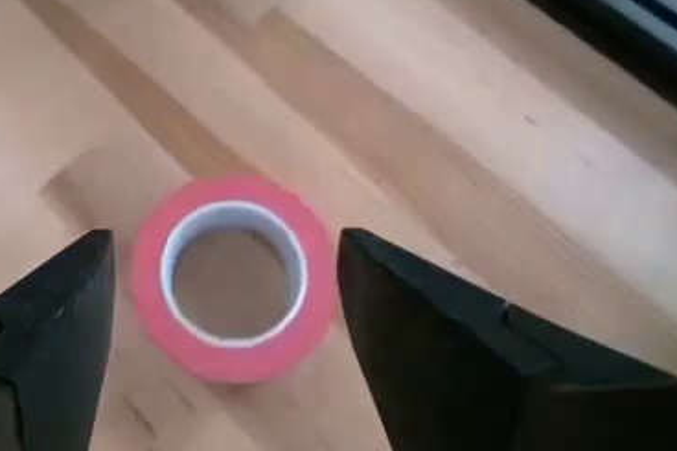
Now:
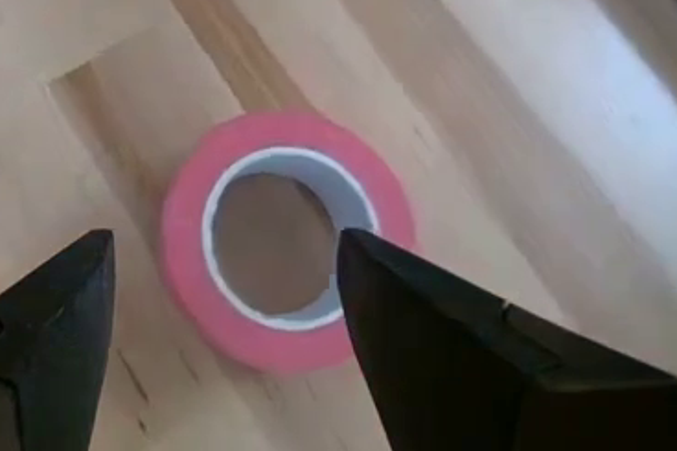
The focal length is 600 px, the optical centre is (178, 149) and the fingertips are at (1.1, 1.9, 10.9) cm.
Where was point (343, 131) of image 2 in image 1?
[274, 184]
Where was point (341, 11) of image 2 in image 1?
[260, 84]
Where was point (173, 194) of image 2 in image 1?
[139, 252]
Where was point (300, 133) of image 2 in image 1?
[240, 189]
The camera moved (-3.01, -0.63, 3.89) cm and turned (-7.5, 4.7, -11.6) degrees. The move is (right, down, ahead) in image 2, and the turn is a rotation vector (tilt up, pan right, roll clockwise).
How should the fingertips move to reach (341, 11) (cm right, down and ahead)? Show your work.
Same point in image 1: (260, 84)
Lens distortion: small
Corrected for the turn = (260, 84) rotated by (7.5, -4.7, 11.6) degrees = (231, 18)
Parallax in x = 231 − 341 = -110 px
Pixels from centre = 231 − 178 = 53 px
Depth = (focal length × move right − pixels from centre × move ahead) ÷ parallax = (600 × (-3.01) − 53 × 3.89) ÷ (-110) = (-1806 − 206.17) ÷ (-110) = -2012.17 ÷ (-110) = 18.3 cm
Right of the camera = (x − centre x) × depth ÷ focal length = (341 − 178) × 18.3 ÷ 600 = 5.0 cm
Down from the camera = (y − centre y) × depth ÷ focal length = (11 − 149) × 18.3 ÷ 600 = -4.2 cm
From the fingertips = (right, down, depth) − fingertips = (5.0, -4.2, 18.3) − (1.1, 1.9, 10.9) = (3.9, -6.1, 7.4) cm
Is that point where the fingertips would close? no
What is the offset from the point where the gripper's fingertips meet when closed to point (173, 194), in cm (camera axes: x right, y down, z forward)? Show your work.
Same point in image 1: (139, 252)
Lens distortion: small
Corrected for the turn = (139, 252) rotated by (7.5, -4.7, 11.6) degrees = (78, 159)
Parallax in x = 78 − 173 = -95 px
Pixels from centre = 78 − 178 = -100 px
Depth = (focal length × move right − pixels from centre × move ahead) ÷ parallax = (600 × (-3.01) − (-100) × 3.89) ÷ (-95) = (-1806 − (-389)) ÷ (-95) = -1417 ÷ (-95) = 14.9 cm
Right of the camera = (x − centre x) × depth ÷ focal length = (173 − 178) × 14.9 ÷ 600 = -0.1 cm
Down from the camera = (y − centre y) × depth ÷ focal length = (194 − 149) × 14.9 ÷ 600 = 1.1 cm
From the fingertips = (right, down, depth) − fingertips = (-0.1, 1.1, 14.9) − (1.1, 1.9, 10.9) = (-1.2, -0.8, 4.0) cm
Is that point where the fingertips would close? no
